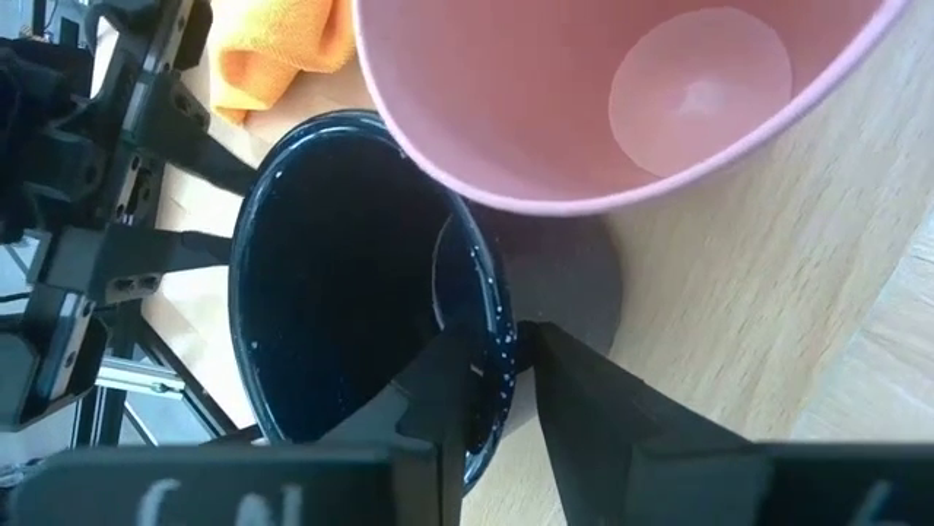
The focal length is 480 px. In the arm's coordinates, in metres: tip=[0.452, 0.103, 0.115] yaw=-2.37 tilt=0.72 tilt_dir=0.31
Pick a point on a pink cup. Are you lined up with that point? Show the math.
Pink cup: at (613, 101)
Where the gripper would land, going straight down: (631, 305)
Gap right in the picture ≈ -0.007 m
Gap up in the picture ≈ 0.073 m
Picture right, in the arm's axes = (cos(yaw), sin(yaw)) = (cos(-2.37), sin(-2.37)) = (-0.717, -0.697)
Picture up, in the arm's axes = (-sin(yaw), cos(yaw)) = (0.697, -0.717)
Move = gap right × picture right + gap up × picture up = -0.007 × (-0.717, -0.697) + 0.073 × (0.697, -0.717) = (0.056, -0.047) m
Target = tip + move = (0.452, 0.103) + (0.056, -0.047) = (0.508, 0.056) m
Distance to move = √(0.056² + (-0.047)²) = 0.073 m
Lined up (within 0.02 m)? 0.073 ≥ 0.02, so no
